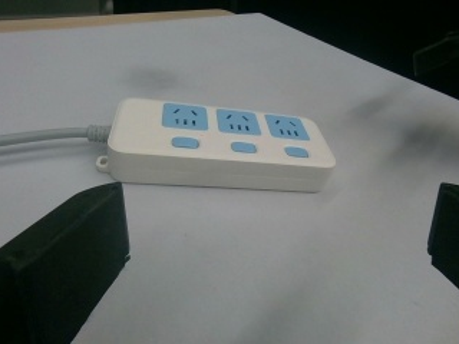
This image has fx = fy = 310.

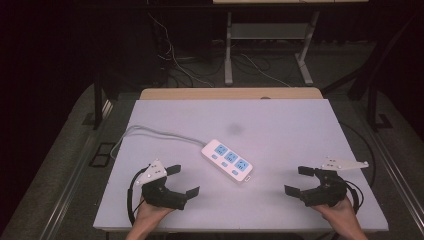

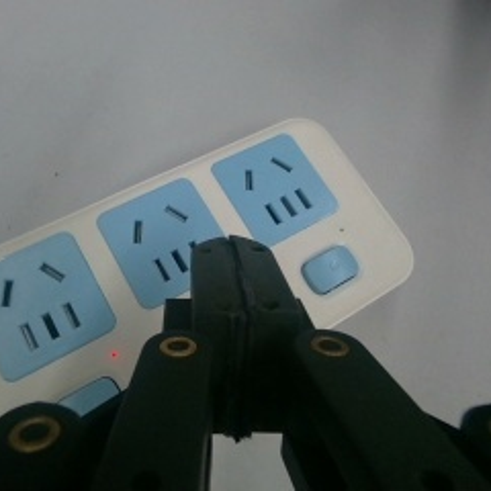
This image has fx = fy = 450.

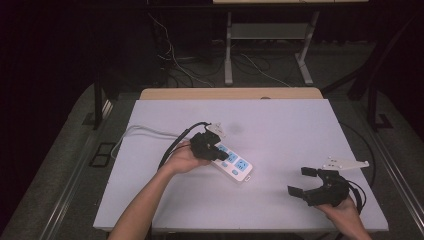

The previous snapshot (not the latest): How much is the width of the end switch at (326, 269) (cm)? 1.2 centimeters
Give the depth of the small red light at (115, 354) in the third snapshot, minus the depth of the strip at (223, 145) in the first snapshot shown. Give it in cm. -9.8 centimeters
